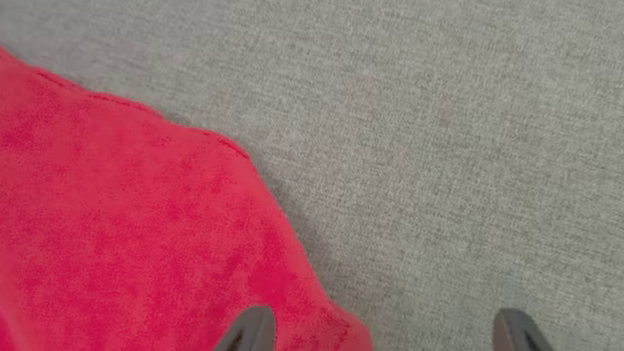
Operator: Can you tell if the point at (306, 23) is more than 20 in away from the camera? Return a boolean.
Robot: false
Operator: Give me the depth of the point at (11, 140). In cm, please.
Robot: 20.2
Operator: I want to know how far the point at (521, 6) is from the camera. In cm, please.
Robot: 21.4
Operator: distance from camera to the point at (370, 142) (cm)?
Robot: 19.0
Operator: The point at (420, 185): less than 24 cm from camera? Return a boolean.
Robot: true
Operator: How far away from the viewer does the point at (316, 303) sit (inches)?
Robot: 6.1
